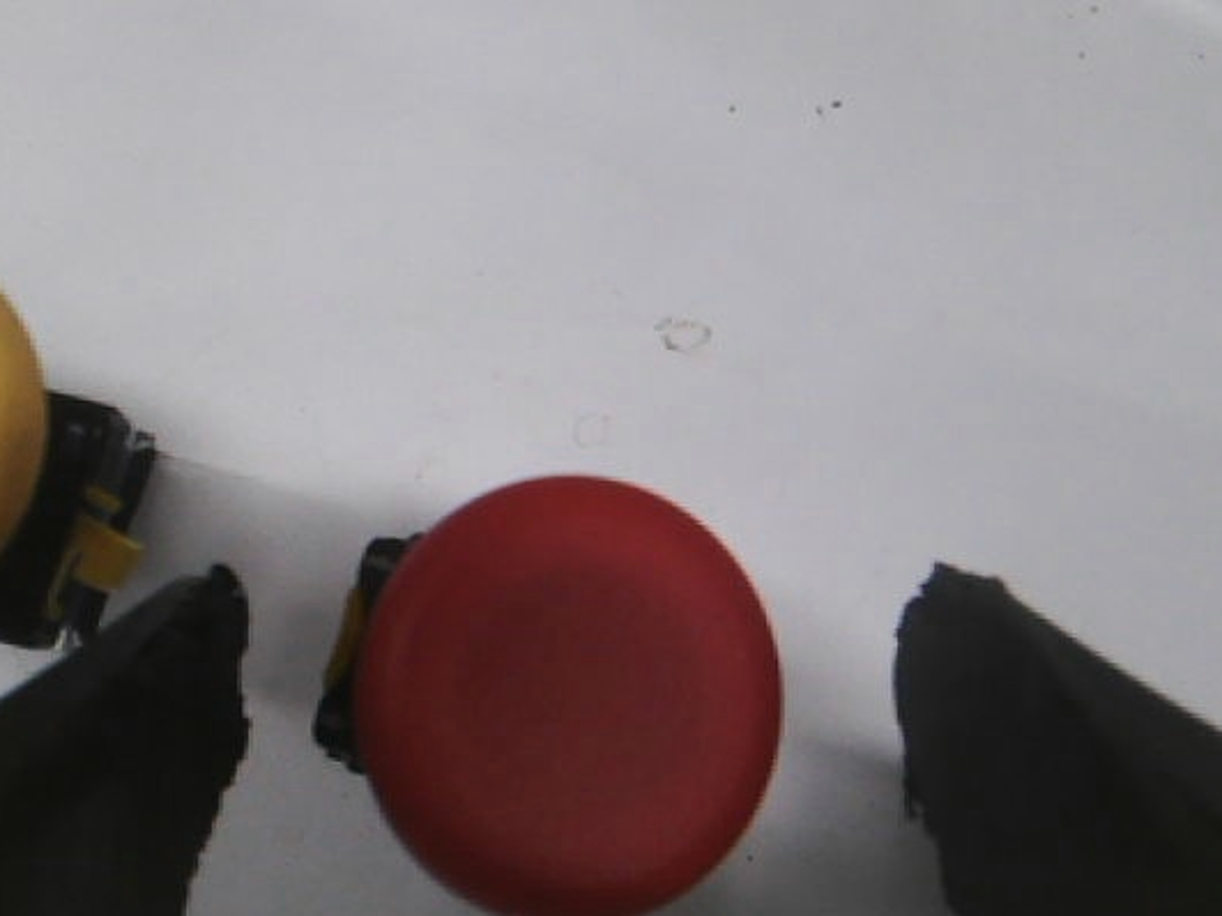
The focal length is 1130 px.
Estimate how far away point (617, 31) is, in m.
0.202
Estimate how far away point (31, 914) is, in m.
0.076
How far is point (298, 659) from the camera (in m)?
0.166
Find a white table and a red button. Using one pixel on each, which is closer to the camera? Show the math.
White table: pixel (537, 166), depth: about 19.3 cm
Red button: pixel (569, 726), depth: about 9.8 cm
Comparison: 9.8 < 19.3
Closer: red button
